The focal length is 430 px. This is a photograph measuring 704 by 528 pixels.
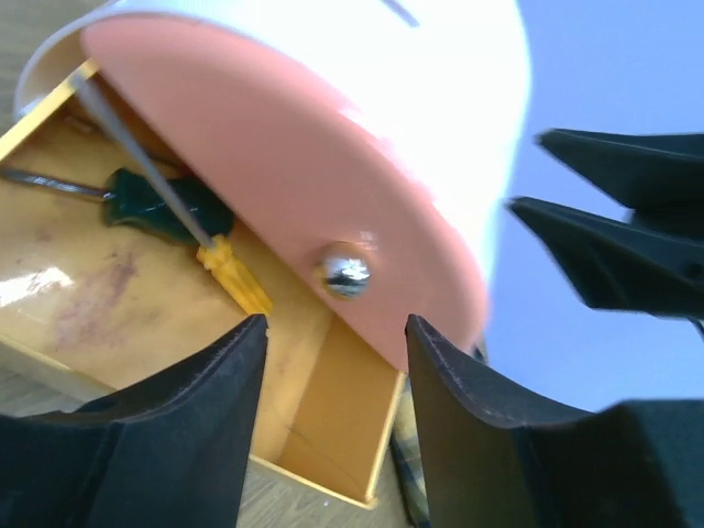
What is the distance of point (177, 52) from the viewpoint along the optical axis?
0.12 meters

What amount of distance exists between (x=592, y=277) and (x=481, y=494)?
196 millimetres

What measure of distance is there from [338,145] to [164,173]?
11.0 centimetres

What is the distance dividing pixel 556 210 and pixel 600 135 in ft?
0.16

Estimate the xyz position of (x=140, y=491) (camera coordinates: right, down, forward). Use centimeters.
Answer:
(-3.2, 3.3, 6.4)

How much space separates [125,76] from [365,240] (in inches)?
3.76

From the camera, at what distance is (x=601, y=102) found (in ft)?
2.02

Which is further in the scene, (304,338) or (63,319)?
(304,338)

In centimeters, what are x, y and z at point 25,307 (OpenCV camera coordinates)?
(-13.3, 1.5, 17.2)

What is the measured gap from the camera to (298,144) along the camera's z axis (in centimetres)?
13.7

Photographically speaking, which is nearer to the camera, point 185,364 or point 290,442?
point 185,364

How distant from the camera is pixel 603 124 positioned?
0.62 m

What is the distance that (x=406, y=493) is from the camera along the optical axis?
1.722 ft

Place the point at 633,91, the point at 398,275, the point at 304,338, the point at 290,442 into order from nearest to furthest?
the point at 398,275 < the point at 290,442 < the point at 304,338 < the point at 633,91

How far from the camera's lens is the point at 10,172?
6.64 inches

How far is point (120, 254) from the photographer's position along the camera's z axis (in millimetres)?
202

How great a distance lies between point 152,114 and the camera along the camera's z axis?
143 mm

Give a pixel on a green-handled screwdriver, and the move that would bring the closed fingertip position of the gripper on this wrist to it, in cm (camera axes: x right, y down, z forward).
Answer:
(154,209), offset (-8.7, -4.7, 5.0)
